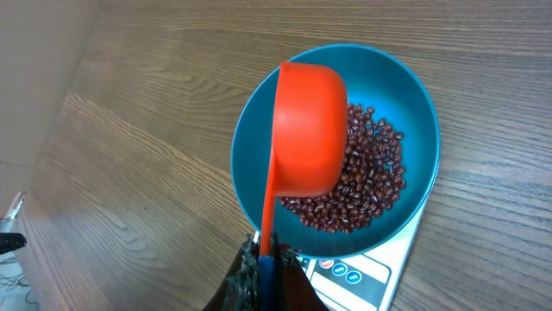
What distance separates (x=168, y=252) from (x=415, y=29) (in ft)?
1.425

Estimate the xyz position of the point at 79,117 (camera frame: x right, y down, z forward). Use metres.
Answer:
(-0.469, -0.089, 0.670)

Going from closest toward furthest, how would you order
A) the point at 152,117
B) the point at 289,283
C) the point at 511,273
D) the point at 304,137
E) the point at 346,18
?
the point at 289,283, the point at 304,137, the point at 511,273, the point at 346,18, the point at 152,117

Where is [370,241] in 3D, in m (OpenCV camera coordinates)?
(0.069, 0.062, 0.199)

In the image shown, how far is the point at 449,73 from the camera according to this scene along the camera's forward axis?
0.889 ft

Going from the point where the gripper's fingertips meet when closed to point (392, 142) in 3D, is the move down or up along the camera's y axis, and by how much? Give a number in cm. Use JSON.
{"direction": "up", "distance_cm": 4.4}

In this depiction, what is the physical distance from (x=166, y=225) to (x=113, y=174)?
0.640 ft

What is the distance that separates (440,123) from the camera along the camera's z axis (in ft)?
0.872

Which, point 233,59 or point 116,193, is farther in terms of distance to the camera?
point 116,193

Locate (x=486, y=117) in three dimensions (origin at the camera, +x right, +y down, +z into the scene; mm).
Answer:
(190, -32, 248)

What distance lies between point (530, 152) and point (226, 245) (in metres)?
0.329

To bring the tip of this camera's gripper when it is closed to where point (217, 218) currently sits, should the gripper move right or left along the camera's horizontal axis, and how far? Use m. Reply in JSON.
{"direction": "left", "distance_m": 0.076}

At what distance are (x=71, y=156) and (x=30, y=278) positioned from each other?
284 mm

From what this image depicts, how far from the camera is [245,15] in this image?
44.2 centimetres

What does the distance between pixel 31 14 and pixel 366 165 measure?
0.838 meters

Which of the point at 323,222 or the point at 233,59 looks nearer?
the point at 323,222

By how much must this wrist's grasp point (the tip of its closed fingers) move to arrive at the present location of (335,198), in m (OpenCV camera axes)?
(0.053, 0.003, 0.148)

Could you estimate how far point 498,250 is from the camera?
8.85 inches

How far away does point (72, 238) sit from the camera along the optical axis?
0.568m

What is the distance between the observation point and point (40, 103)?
71.7 centimetres

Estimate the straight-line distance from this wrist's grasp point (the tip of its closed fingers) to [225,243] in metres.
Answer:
0.291

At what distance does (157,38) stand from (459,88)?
0.537 metres

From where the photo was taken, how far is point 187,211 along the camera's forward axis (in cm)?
41.5

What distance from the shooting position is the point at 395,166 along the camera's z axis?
9.31 inches

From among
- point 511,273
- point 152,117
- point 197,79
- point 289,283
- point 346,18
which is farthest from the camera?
point 152,117

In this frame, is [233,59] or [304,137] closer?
[304,137]

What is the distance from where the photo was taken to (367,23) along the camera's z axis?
1.077 ft
